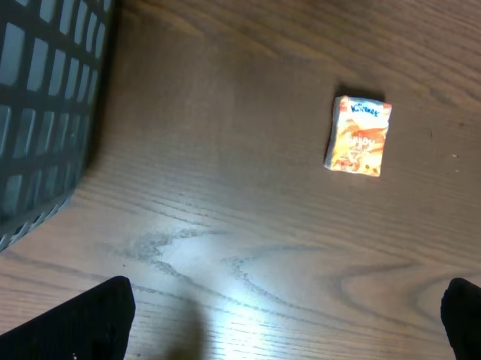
<question>How far am I from the packet seen at <362, 114>, measured at the fingertips? Measure in meters. No need to be exact. Reply in plain English.</question>
<answer>It measures 0.25 m.</answer>
